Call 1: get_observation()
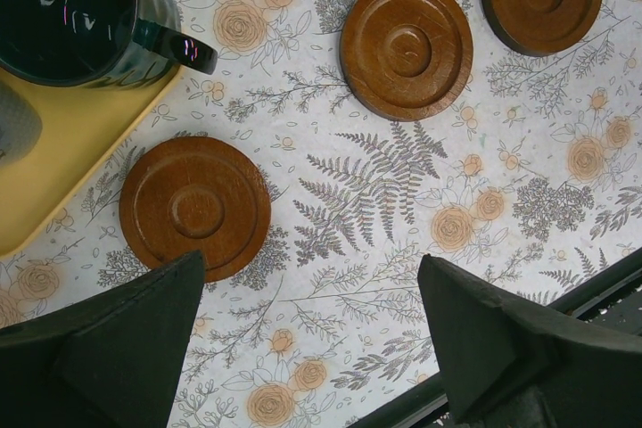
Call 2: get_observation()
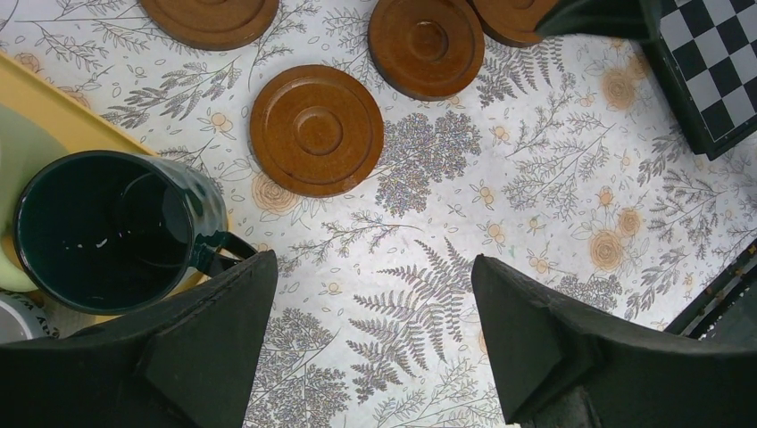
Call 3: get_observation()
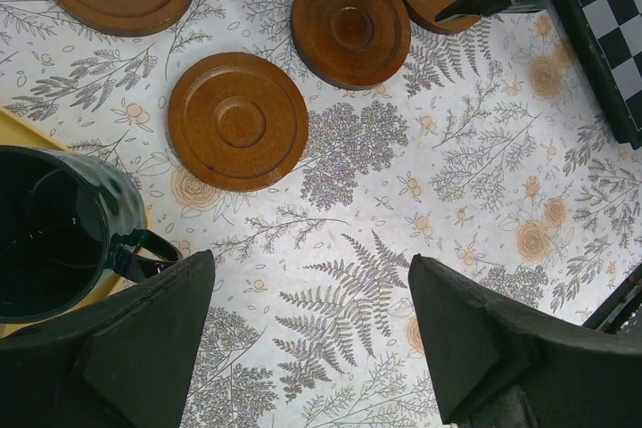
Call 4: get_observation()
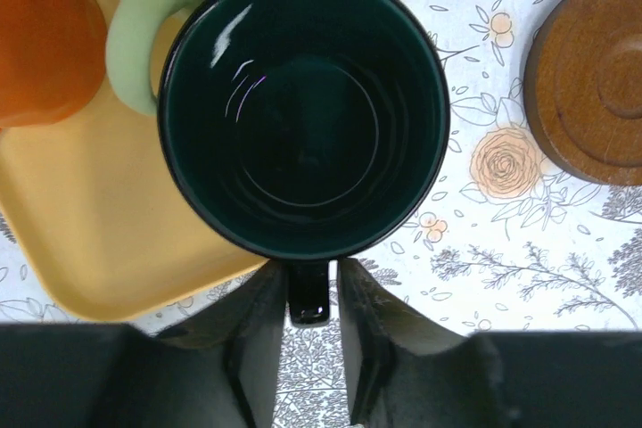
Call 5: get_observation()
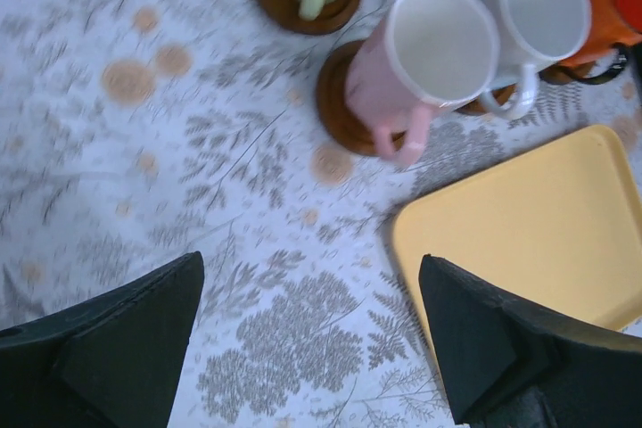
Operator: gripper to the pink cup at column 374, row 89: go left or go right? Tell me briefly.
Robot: The pink cup at column 374, row 89? right.
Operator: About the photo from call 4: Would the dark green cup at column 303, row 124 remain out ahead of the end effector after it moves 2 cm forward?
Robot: yes
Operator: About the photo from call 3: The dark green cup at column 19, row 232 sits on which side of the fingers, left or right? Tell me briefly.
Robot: From what I can see, left.
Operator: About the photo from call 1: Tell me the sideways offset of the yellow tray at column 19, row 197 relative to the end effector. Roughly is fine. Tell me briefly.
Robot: Should be 21 cm to the left.
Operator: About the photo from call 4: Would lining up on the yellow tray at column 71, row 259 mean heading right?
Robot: no
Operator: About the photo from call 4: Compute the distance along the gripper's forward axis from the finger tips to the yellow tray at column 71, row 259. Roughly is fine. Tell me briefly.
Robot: Something like 3 cm.
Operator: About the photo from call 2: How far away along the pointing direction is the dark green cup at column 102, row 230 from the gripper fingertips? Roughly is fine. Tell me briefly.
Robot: Looks like 7 cm.
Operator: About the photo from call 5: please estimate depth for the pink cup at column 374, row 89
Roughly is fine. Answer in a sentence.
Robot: The pink cup at column 374, row 89 sits about 28 cm away.
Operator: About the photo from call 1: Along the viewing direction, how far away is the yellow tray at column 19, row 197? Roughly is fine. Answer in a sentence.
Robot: Its depth is about 27 cm.
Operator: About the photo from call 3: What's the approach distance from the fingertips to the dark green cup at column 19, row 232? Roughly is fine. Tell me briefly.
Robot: 6 cm forward.
